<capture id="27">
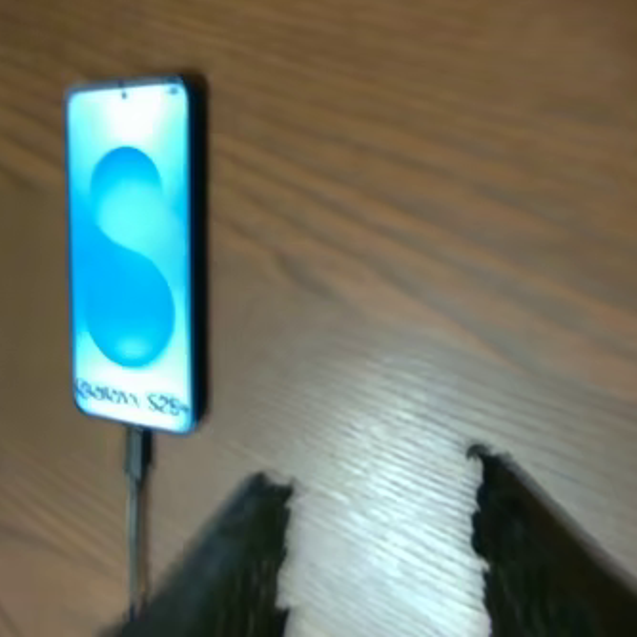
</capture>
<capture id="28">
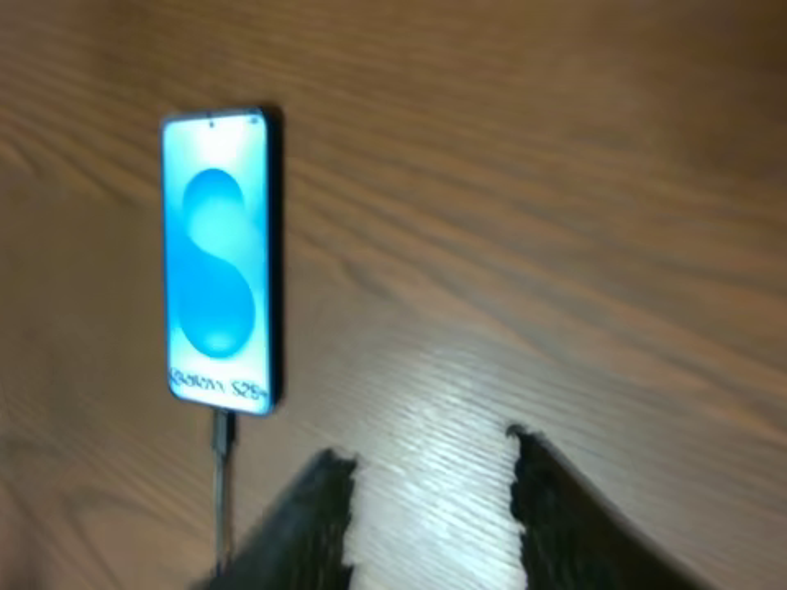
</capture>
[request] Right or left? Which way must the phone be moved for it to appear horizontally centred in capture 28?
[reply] right
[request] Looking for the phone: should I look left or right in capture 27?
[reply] left
